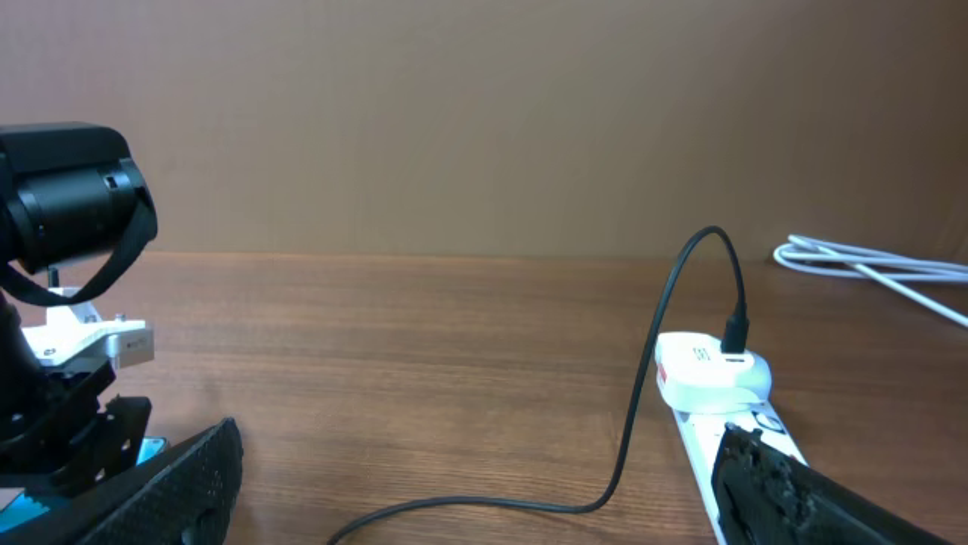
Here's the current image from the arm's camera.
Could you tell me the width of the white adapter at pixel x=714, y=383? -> about 7.3 centimetres
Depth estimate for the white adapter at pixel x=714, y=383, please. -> about 32.5 centimetres
